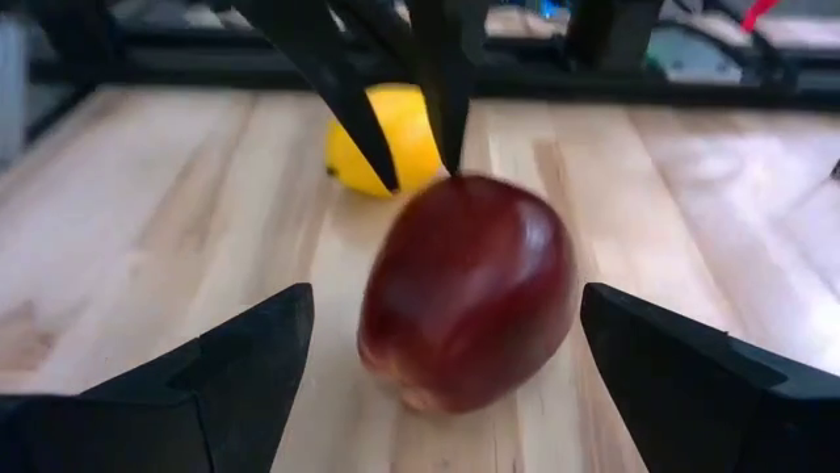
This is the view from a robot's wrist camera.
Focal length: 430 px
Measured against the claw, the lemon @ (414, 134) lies left.
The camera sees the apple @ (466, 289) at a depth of eleven centimetres.
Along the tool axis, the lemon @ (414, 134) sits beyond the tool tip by eleven centimetres.
